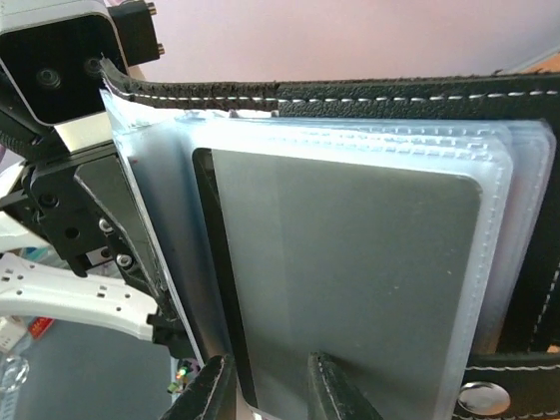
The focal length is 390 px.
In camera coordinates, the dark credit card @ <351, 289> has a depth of 8.2 cm.
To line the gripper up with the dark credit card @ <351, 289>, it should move 1.7 cm right and 2.6 cm up.
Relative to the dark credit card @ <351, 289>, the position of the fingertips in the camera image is lower.
